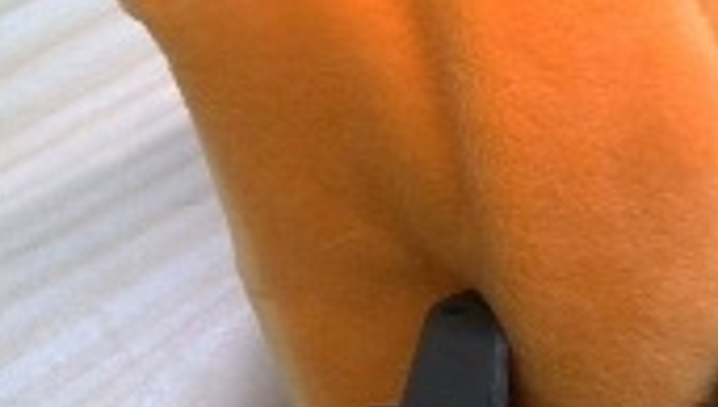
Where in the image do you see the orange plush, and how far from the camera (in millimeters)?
(594, 195), 83 millimeters

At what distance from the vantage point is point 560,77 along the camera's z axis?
0.082 meters

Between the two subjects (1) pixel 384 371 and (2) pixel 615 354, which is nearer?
(2) pixel 615 354

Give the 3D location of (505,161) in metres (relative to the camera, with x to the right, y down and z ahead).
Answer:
(0.014, -0.004, 0.085)

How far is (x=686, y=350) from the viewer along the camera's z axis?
0.277 ft

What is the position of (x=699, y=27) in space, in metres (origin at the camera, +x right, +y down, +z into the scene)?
(0.030, -0.016, 0.079)

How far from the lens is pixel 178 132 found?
20.5cm

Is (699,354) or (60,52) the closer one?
(699,354)

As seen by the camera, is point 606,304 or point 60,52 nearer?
point 606,304

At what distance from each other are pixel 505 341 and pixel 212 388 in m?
0.088

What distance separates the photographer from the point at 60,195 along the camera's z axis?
192mm

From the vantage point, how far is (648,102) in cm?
8.0

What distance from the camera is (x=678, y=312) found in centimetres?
8.3

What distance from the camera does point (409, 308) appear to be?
0.355 feet

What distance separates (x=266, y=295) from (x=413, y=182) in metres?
0.031

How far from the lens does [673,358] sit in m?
0.085
